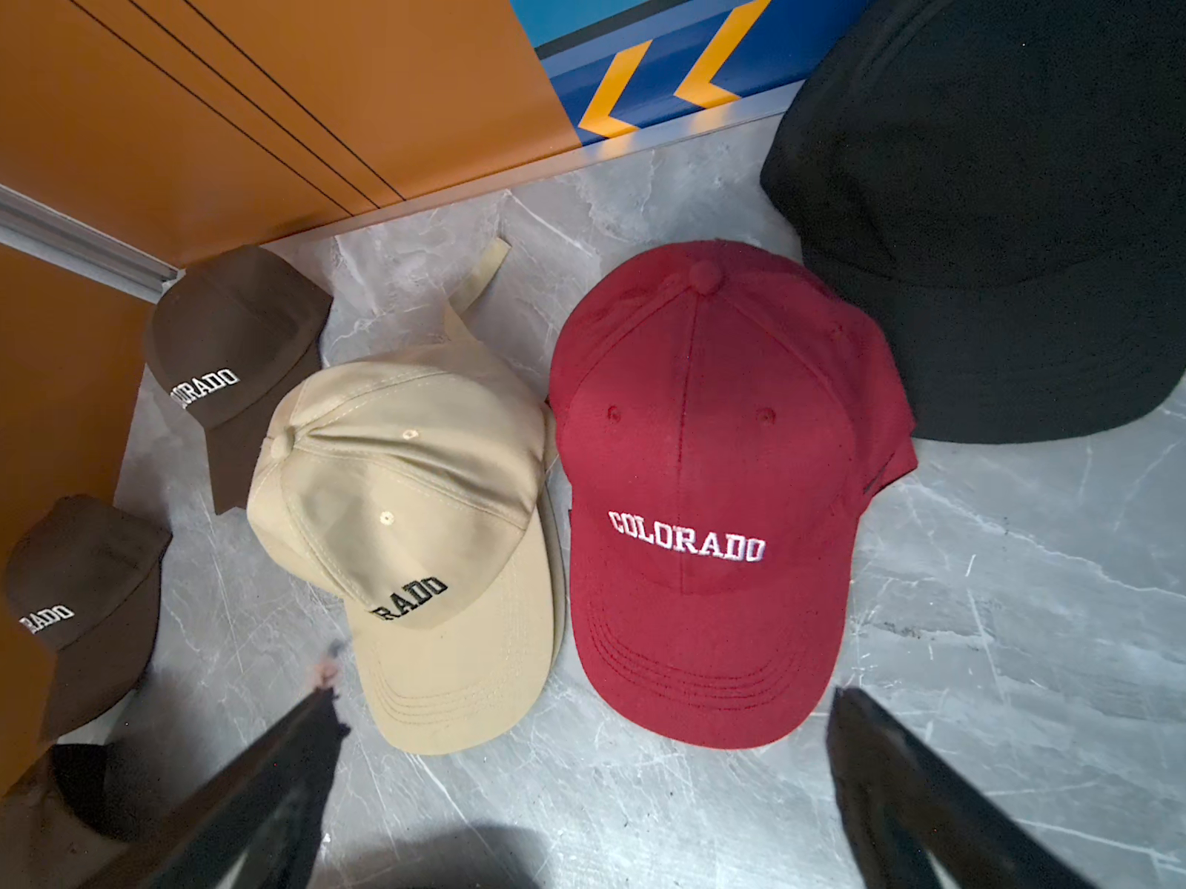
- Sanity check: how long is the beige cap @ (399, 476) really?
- roughly 0.253 m
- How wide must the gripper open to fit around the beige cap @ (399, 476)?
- roughly 0.172 m
